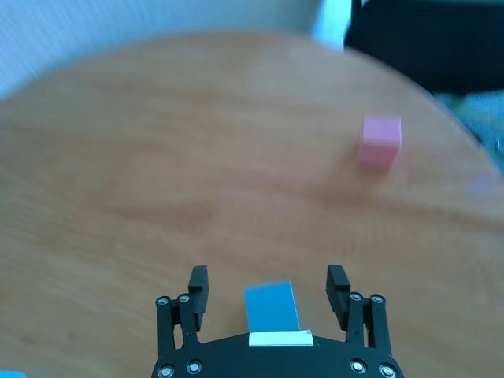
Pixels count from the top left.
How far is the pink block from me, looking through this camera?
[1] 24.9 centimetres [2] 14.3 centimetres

1

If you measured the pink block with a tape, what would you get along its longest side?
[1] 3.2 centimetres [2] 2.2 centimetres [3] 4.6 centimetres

3

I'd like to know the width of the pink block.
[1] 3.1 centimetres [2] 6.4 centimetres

1

